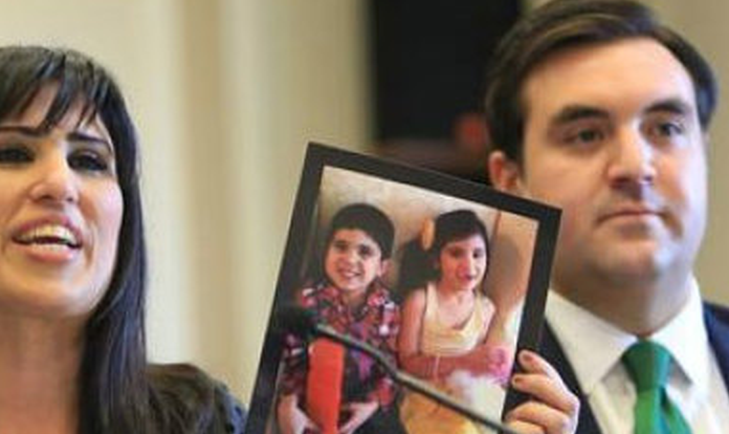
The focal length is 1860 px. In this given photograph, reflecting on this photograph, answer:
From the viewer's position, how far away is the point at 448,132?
488 centimetres

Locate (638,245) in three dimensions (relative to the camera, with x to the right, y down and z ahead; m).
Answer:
(0.36, 0.04, 2.50)

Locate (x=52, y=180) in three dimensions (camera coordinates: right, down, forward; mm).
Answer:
(-349, -41, 2063)

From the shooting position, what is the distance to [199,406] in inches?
87.9

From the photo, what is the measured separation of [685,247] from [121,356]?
815 millimetres

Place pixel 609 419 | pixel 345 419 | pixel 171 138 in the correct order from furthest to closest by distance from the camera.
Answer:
pixel 171 138 → pixel 609 419 → pixel 345 419

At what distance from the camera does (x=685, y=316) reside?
2591 mm

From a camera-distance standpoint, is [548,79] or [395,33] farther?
[395,33]

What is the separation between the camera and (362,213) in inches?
76.5

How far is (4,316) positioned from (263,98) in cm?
264

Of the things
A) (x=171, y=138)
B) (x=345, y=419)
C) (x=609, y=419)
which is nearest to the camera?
(x=345, y=419)

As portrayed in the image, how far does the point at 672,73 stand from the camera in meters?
2.60

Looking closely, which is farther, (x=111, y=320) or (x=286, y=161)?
(x=286, y=161)

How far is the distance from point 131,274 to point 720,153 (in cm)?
299

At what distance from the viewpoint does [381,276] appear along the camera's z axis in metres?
1.96

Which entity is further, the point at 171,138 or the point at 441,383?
the point at 171,138

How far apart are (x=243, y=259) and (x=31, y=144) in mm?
2429

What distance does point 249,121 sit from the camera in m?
4.61

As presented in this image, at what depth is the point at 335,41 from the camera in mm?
4936

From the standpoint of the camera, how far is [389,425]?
1.94 m

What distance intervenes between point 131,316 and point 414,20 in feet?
9.03

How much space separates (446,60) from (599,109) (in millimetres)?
2371

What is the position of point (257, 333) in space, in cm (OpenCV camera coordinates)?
(-26, 29, 454)
